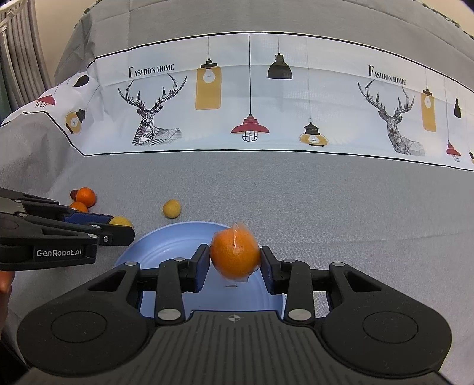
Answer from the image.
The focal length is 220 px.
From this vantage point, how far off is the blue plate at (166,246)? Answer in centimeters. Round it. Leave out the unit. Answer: 27
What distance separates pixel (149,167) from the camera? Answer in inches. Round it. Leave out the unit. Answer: 16
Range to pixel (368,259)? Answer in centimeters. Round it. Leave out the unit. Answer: 25
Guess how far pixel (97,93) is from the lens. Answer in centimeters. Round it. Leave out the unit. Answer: 49
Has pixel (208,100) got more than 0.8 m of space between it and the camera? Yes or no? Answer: No
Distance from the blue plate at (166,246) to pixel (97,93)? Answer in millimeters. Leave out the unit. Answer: 522
